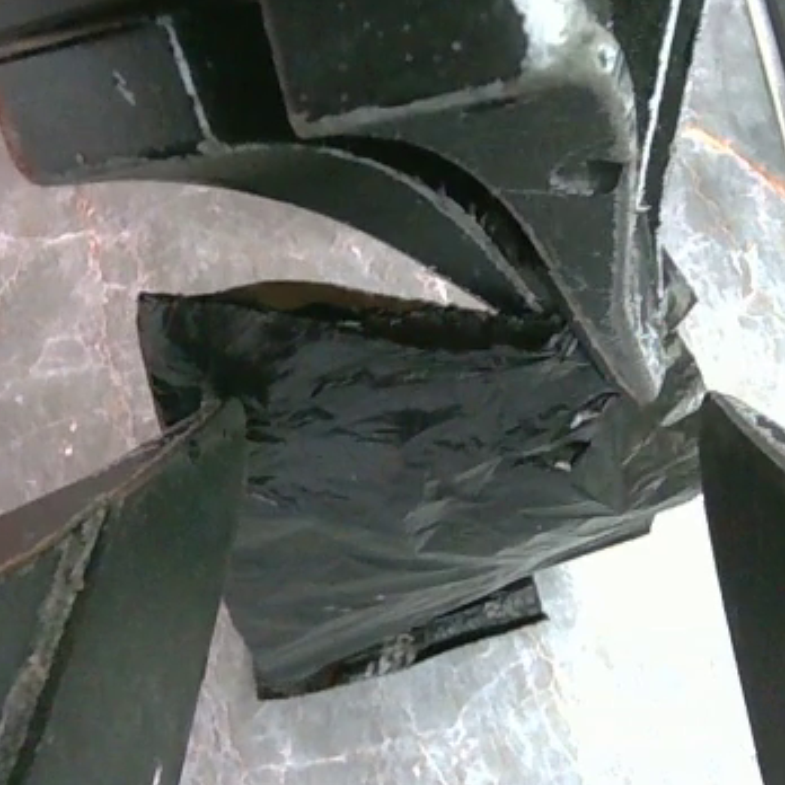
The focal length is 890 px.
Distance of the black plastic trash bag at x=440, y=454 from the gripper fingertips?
12 millimetres
